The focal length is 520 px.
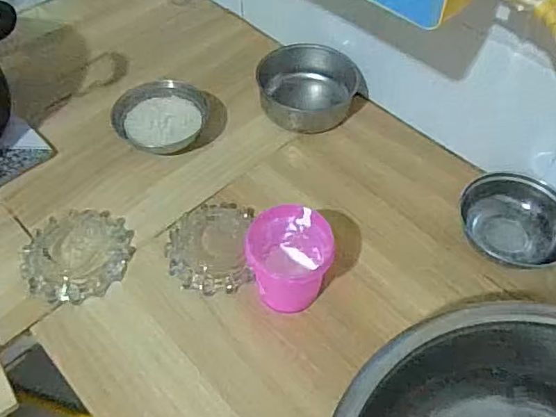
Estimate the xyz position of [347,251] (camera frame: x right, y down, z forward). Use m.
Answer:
(0.089, 0.054, 0.665)

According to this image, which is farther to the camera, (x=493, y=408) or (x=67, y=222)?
(x=67, y=222)

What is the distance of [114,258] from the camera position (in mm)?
654

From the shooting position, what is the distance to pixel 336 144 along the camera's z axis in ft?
2.547

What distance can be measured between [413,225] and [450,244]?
53 millimetres

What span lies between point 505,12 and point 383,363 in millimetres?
417

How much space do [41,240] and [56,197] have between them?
3.59 inches

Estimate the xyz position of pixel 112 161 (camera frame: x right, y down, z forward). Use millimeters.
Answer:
(-246, -70, 775)

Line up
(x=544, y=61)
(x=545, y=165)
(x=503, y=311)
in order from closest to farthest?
(x=503, y=311) < (x=544, y=61) < (x=545, y=165)

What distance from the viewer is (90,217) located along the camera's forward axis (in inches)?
26.82

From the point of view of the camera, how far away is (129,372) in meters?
0.577

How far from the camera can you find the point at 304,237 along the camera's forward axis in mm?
621

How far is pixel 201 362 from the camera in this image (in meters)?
0.588

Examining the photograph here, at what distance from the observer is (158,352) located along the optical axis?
0.594 meters

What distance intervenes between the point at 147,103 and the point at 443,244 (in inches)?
17.95

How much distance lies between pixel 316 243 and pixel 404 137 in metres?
0.272

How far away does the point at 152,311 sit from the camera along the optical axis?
620mm

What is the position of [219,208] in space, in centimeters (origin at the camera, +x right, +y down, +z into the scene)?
(-7.7, 0.0, 69.2)

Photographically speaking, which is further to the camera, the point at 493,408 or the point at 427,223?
the point at 427,223

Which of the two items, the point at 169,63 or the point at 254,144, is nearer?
the point at 254,144

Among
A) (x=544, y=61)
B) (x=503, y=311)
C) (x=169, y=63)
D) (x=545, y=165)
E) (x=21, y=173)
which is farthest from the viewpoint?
(x=169, y=63)

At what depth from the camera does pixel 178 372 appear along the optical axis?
0.581m

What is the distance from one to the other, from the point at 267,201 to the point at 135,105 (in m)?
0.242
